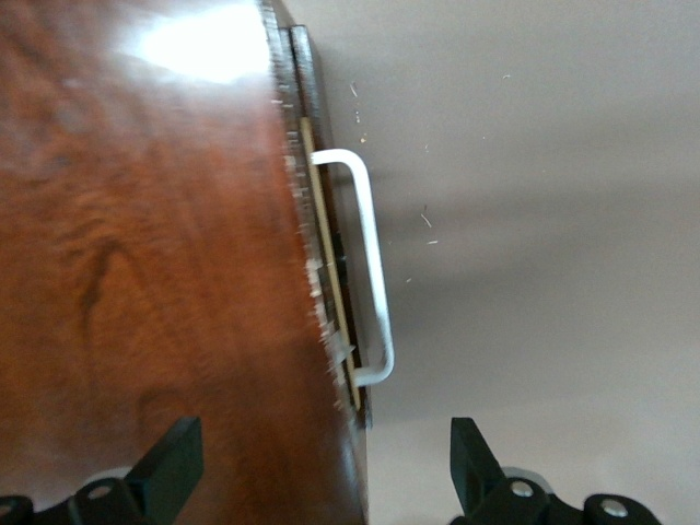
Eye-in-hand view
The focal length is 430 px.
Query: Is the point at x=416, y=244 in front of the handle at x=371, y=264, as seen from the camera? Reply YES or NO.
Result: NO
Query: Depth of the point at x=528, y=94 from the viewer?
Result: about 38.9 centimetres
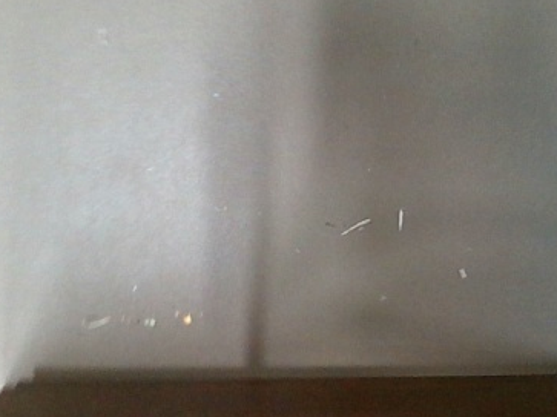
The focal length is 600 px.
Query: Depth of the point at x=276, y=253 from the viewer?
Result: about 31.0 centimetres
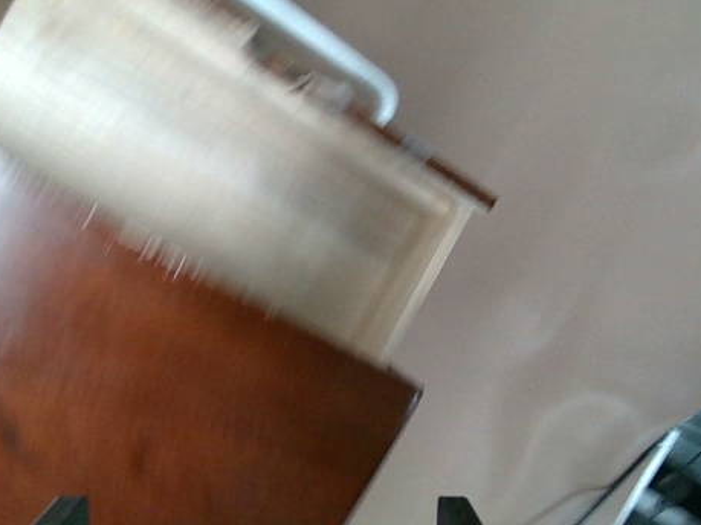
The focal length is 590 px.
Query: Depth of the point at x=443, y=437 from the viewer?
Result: about 63.3 centimetres
